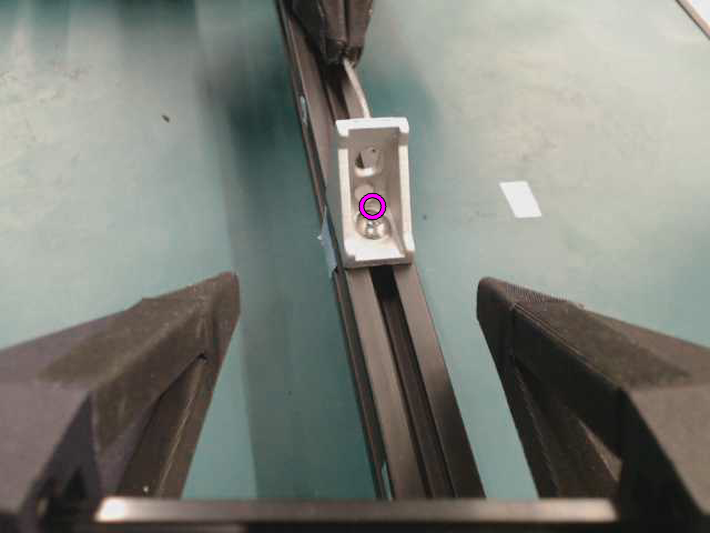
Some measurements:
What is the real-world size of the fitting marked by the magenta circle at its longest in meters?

0.037

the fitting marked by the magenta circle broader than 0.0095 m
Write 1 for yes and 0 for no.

1

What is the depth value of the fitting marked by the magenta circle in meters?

0.194

